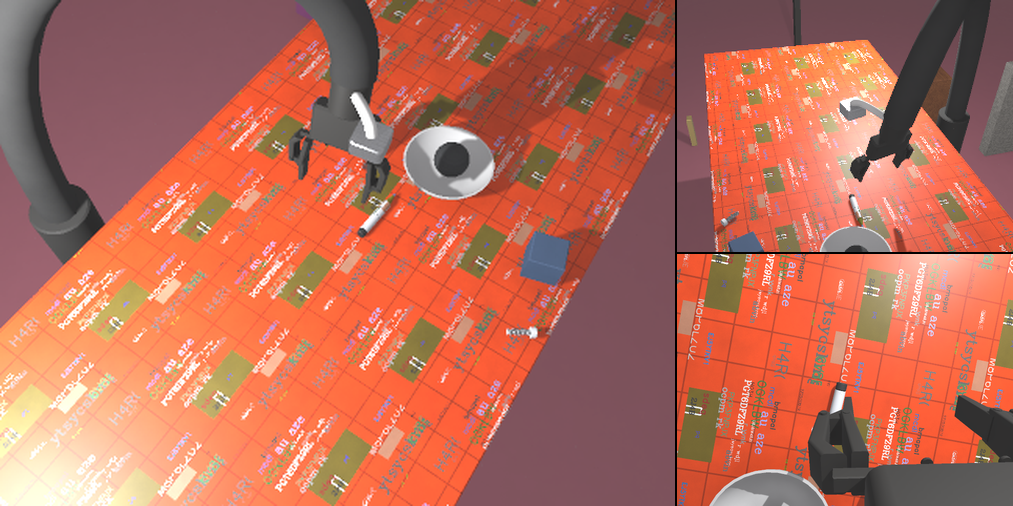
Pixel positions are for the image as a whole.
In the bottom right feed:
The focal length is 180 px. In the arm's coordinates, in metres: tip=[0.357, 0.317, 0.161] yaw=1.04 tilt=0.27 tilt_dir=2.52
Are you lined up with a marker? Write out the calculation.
Marker: at (838, 397)
Spot straight below the gripper: (881, 396)
Error right in the picture: about -0.056 m
Error up in the picture: about 0.002 m
Picture right, in the arm's axes = (cos(yaw), sin(yaw)) = (cos(1.04), sin(1.04)) = (0.506, 0.862)
Picture up, in the arm's axes = (-sin(yaw), cos(yaw)) = (-0.862, 0.506)
Move = error right * picture right + error up * picture up = -0.056 * (0.506, 0.862) + 0.002 * (-0.862, 0.506) = (-0.030, -0.047) m
Target = tip + move = (0.357, 0.317) + (-0.030, -0.047) = (0.327, 0.270) m
Distance to move = sqrt((-0.030)^2 + (-0.047)^2) = 0.056 m
Lined up (within 0.02 m)? 0.056 >= 0.02, so no
